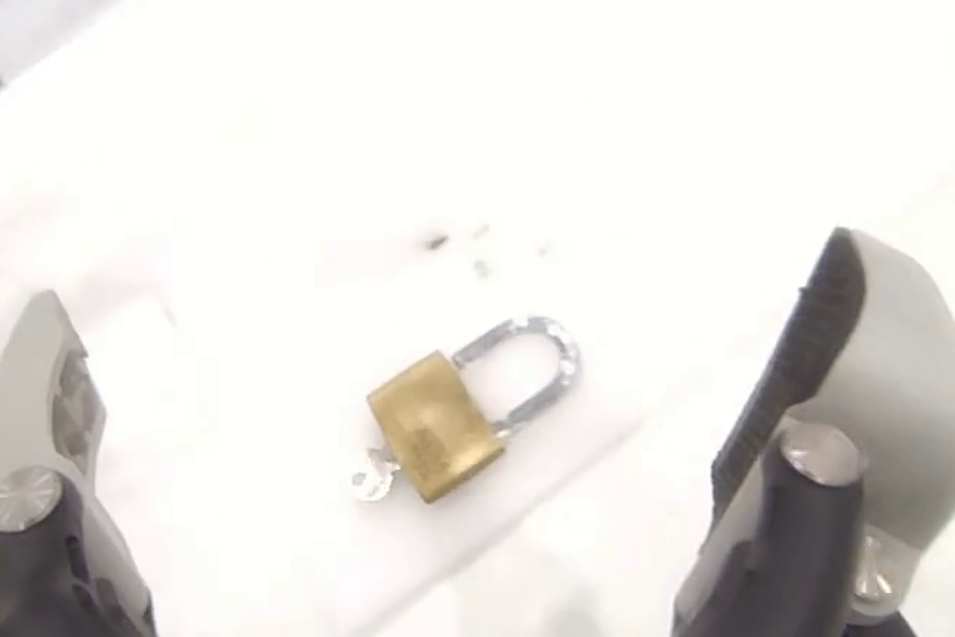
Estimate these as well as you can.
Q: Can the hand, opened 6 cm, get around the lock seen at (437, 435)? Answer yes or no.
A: yes
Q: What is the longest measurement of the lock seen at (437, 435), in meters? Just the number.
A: 0.098
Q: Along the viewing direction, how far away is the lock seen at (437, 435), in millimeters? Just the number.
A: 245
